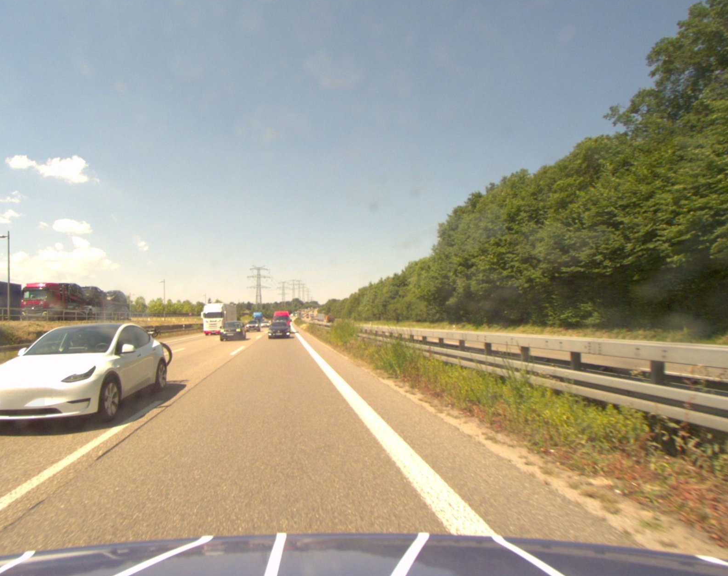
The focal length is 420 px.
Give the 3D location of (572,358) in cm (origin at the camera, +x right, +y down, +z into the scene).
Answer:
(277, 102, 649)

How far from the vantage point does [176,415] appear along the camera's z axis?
22.6ft

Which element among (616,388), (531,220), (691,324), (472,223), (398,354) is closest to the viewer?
(616,388)

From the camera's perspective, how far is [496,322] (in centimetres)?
5669

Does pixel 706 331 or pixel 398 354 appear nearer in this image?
pixel 398 354

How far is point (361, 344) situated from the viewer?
18.2 metres

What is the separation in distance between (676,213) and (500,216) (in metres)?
22.7

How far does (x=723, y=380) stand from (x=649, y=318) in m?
34.4

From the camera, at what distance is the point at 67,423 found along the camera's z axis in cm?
516

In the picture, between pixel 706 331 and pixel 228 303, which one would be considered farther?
pixel 228 303

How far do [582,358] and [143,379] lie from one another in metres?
7.40

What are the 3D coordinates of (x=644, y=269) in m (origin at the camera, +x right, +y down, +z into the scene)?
(19.13, -1.03, 34.76)

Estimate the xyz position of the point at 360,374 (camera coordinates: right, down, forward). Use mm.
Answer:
(-240, 2555, 12394)

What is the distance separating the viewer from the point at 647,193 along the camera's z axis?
1262 inches

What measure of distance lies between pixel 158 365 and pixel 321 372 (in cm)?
523

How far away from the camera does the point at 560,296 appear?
4263 cm

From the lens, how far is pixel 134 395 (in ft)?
23.3

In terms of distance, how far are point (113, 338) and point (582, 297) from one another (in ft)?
135

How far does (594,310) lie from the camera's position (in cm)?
3925

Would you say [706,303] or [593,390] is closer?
[593,390]

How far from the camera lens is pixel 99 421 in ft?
18.3

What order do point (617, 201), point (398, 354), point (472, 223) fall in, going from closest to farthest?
point (398, 354) → point (617, 201) → point (472, 223)

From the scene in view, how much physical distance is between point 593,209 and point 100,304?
1907 inches
